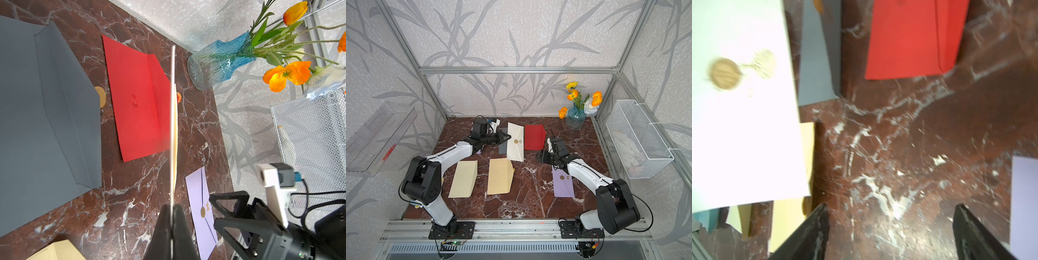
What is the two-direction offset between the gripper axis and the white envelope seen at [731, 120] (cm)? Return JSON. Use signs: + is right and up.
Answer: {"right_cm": -14.0, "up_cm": 2.0}
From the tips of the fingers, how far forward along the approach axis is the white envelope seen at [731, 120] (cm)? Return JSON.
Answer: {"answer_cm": 6.5}
